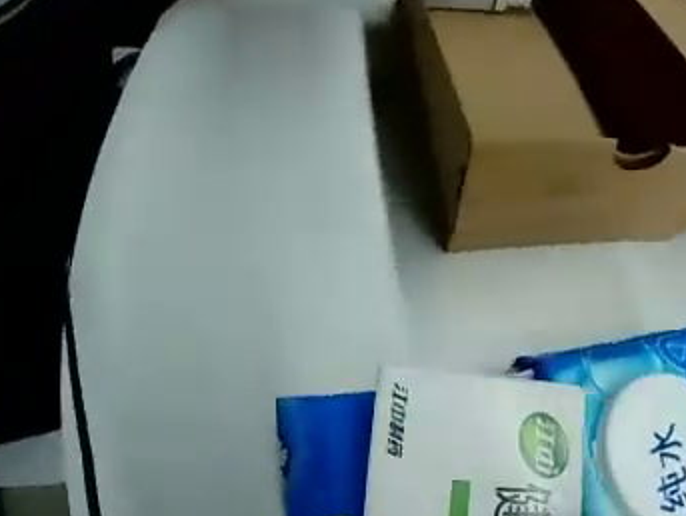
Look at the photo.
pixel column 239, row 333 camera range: 22.2 centimetres.
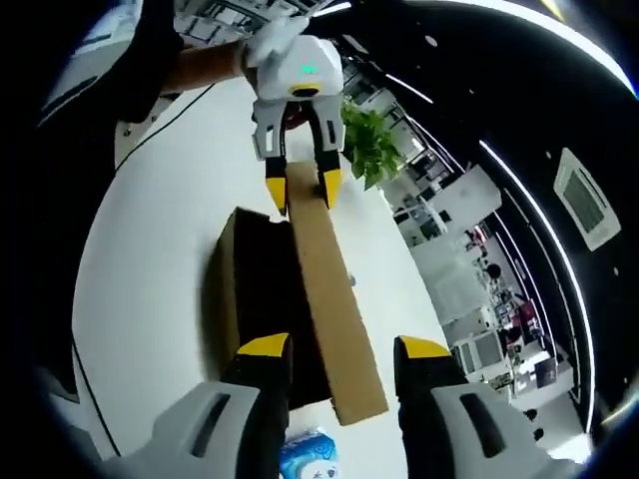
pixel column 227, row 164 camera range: 45.8 centimetres.
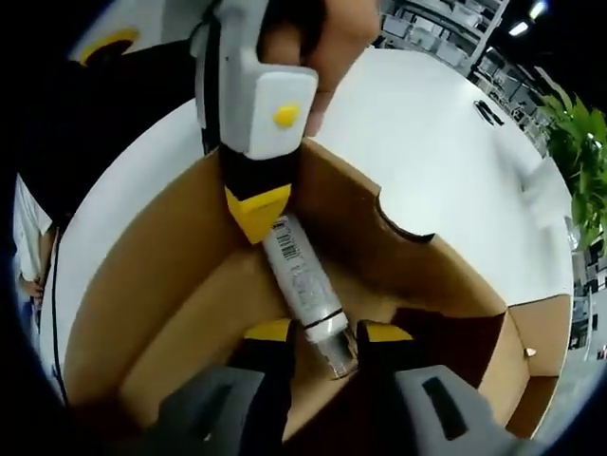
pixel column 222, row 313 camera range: 12.9 centimetres.
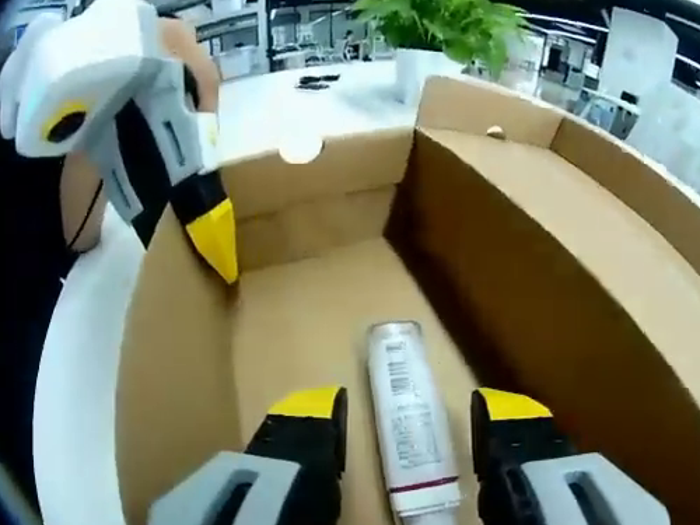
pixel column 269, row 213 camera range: 19.4 centimetres.
